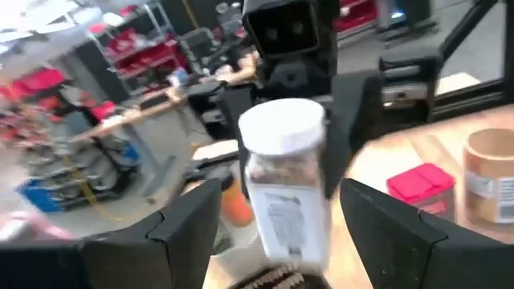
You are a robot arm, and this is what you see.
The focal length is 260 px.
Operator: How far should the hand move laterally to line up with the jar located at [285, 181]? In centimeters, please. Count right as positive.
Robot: 0.4
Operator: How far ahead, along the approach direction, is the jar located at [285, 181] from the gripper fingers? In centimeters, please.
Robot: 2.5
